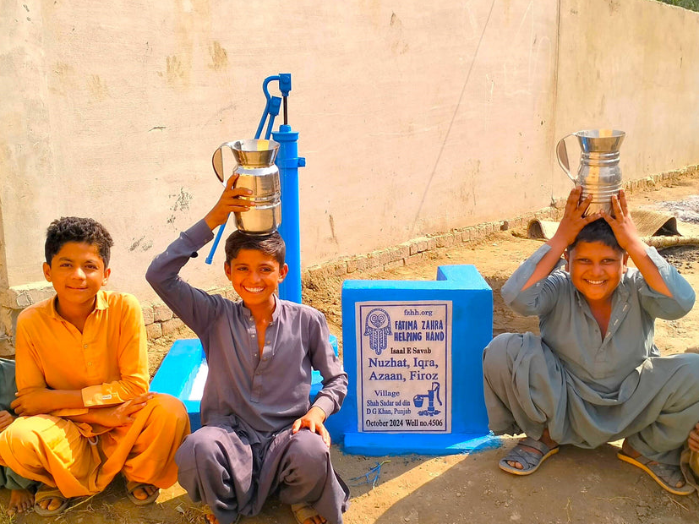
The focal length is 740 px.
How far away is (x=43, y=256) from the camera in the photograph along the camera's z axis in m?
4.15

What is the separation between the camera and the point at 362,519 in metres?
2.75

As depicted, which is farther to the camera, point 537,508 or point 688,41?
point 688,41

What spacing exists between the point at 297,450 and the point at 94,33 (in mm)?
2916

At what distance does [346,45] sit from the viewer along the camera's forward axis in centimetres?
603

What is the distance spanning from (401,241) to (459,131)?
1367mm

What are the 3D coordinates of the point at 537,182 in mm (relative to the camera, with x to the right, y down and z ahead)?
(2303, -981, 9054)

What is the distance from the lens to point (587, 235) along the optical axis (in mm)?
2746

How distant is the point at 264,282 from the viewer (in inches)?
104

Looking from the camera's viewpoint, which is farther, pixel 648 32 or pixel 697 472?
pixel 648 32

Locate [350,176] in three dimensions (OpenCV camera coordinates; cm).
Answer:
(1, -73, 627)

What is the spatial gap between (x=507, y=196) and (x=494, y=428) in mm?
5814

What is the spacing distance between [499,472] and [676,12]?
11696mm

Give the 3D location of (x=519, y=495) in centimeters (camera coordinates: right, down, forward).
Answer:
(65, 89, 283)

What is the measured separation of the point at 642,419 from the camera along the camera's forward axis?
2858mm

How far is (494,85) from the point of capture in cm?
793

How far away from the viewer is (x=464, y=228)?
7887 mm

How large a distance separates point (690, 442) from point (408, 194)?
451 cm

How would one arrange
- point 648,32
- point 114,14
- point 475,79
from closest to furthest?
point 114,14, point 475,79, point 648,32

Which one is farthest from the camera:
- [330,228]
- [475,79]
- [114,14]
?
[475,79]

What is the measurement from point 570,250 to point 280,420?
4.17 feet

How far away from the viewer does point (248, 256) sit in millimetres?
2617
